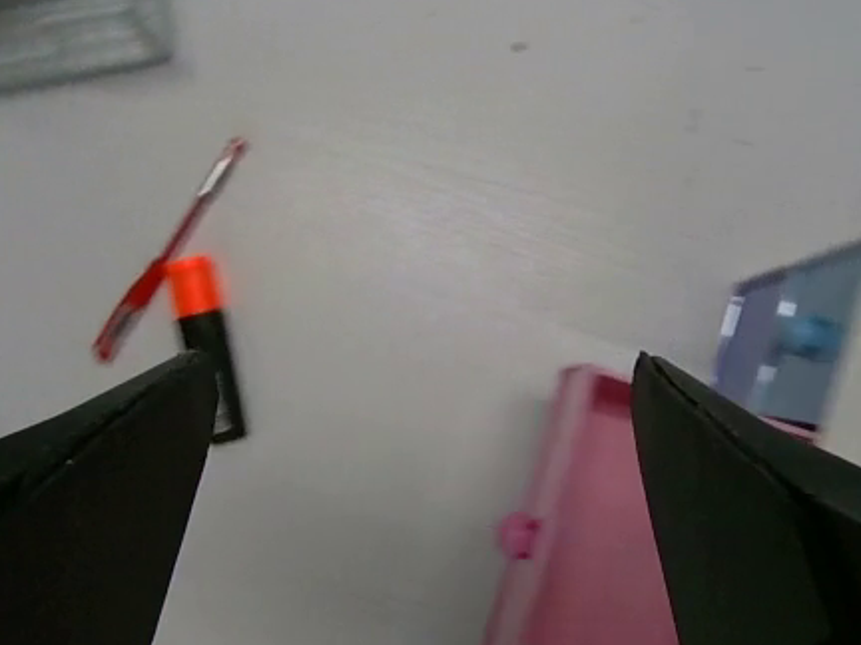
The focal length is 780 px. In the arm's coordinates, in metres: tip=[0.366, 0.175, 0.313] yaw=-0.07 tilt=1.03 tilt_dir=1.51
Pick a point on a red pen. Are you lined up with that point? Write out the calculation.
Red pen: at (132, 303)
Spot straight below the gripper: (450, 389)
Offset right in the image ≈ -0.184 m
Offset up in the image ≈ 0.047 m
Image right, in the arm's axes = (cos(yaw), sin(yaw)) = (cos(-0.07), sin(-0.07)) = (0.998, -0.070)
Image up, in the arm's axes = (-sin(yaw), cos(yaw)) = (0.070, 0.998)
Move = offset right × image right + offset up × image up = -0.184 × (0.998, -0.070) + 0.047 × (0.070, 0.998) = (-0.180, 0.060) m
Target = tip + move = (0.366, 0.175) + (-0.180, 0.060) = (0.186, 0.235) m
Distance to move = √((-0.180)² + 0.060²) = 0.190 m
Lined up (within 0.02 m)? 0.190 ≥ 0.02, so no
